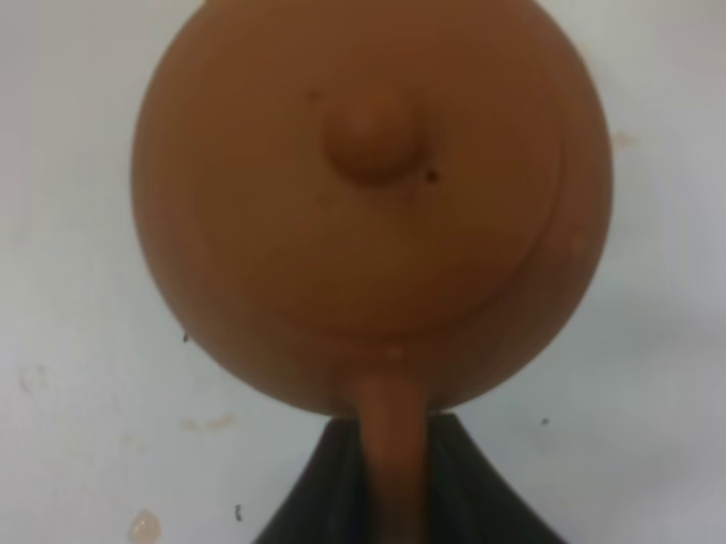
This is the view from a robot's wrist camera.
<question>What is the depth value of pixel 177,355?
A) 0.271 m
B) 0.544 m</question>
<answer>A)</answer>
<question>Measure the straight-line distance from pixel 703,142 to pixel 177,355.
A) 0.079 m
B) 0.141 m
C) 0.453 m
D) 0.253 m</question>
<answer>D)</answer>
<question>hey which is further back, pixel 703,142 or pixel 10,206
A) pixel 10,206
B) pixel 703,142</question>
<answer>B)</answer>
<question>how far apart pixel 118,219 and pixel 459,407
A) 0.346 m
B) 0.033 m
C) 0.072 m
D) 0.158 m</question>
<answer>D)</answer>
<question>Depth reading at pixel 562,345?
A) 0.943 m
B) 0.298 m
C) 0.530 m</question>
<answer>B)</answer>
<question>Tell me how far into the scene pixel 459,407 sits, measured from the camera.
A) 0.288 m
B) 2.081 m
C) 0.557 m
D) 1.077 m</question>
<answer>A)</answer>
<question>Report the depth value at pixel 20,388.
A) 0.261 m
B) 0.178 m</question>
<answer>A)</answer>
